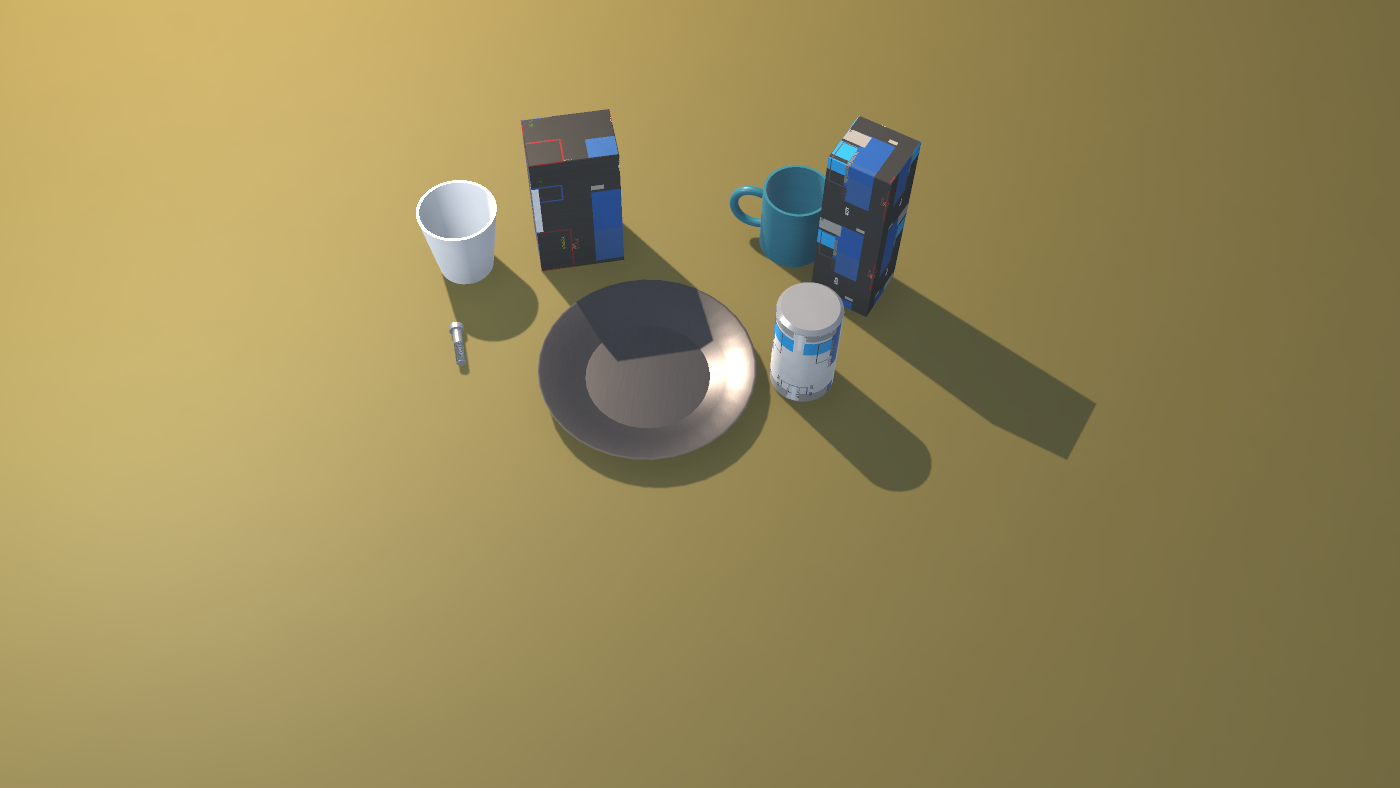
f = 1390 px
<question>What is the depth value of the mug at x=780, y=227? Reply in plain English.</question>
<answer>Close to 1.48m.</answer>
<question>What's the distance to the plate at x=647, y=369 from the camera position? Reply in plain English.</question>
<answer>That's 1.44m.</answer>
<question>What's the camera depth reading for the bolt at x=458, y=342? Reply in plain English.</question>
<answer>Maybe 1.45m.</answer>
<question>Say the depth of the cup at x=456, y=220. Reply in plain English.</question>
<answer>Depth: 1.51m.</answer>
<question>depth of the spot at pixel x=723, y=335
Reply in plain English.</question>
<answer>The spot at pixel x=723, y=335 sits about 1.46m away.</answer>
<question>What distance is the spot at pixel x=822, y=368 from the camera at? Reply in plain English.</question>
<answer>Roughly 1.38m.</answer>
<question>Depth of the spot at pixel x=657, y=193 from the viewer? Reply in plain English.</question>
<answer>Approximately 1.58m.</answer>
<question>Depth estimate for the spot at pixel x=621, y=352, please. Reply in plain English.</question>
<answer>1.46m, roughly.</answer>
